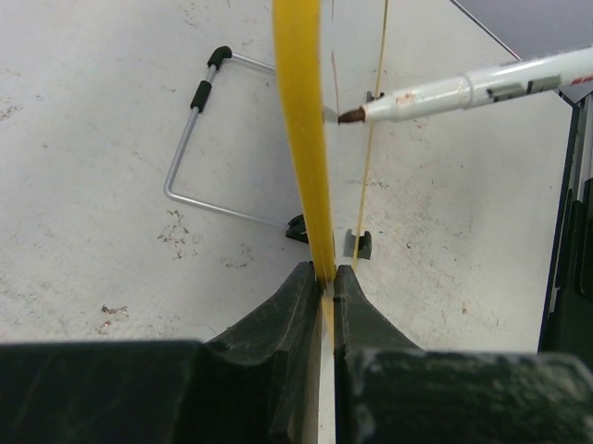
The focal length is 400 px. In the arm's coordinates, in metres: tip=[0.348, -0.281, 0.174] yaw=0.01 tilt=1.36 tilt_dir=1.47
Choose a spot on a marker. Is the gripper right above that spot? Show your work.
Marker: at (521, 78)
Spot straight below the gripper: (231, 339)
Offset right in the image ~ 0.017 m
Offset up in the image ~ 0.031 m
Image right, in the arm's axes = (cos(yaw), sin(yaw)) = (cos(0.01), sin(0.01)) = (1.000, 0.010)
Image up, in the arm's axes = (-sin(yaw), cos(yaw)) = (-0.010, 1.000)
Move = offset right * image right + offset up * image up = 0.017 * (1.000, 0.010) + 0.031 * (-0.010, 1.000) = (0.017, 0.031) m
New position = tip + move = (0.348, -0.281) + (0.017, 0.031) = (0.365, -0.250) m
Distance to move = sqrt(0.017**2 + 0.031**2) = 0.035 m
Lined up (within 0.02 m)? 0.035 >= 0.02, so no
